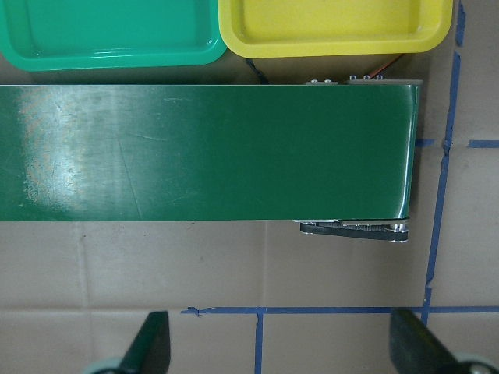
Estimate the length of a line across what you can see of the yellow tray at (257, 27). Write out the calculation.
True span ~ 25.6 cm
Edge pixels: (221, 28), (448, 28)
Span in pixels = 448 - 221 = 227 px
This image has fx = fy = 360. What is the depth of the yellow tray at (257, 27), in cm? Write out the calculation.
Distance from the camera = focal length * true span / span in pixels = 360 * 25.6 / 227 = 40.6 cm
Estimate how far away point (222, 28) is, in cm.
39.8
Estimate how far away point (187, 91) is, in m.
0.374
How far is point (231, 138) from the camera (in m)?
0.387
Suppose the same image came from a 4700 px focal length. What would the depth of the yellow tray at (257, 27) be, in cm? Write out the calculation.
Distance from the camera = focal length * true span / span in pixels = 4700 * 25.6 / 227 = 530.0 cm
